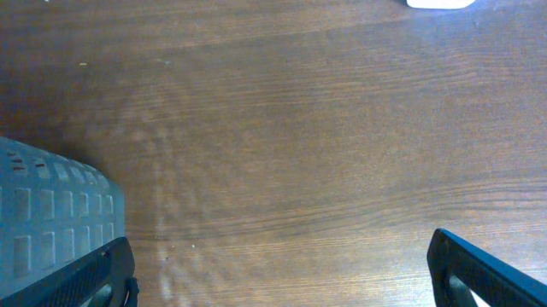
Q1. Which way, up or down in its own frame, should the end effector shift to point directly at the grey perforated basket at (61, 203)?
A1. For pointing at the grey perforated basket at (61, 203), the required vertical shift in the tool frame is down.

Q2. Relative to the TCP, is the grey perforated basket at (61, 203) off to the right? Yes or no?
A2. no

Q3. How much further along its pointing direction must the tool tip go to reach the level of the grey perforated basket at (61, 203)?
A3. Projected onto the approach axis, the distance from the fingertips to the grey perforated basket at (61, 203) comes to 4.9 in.

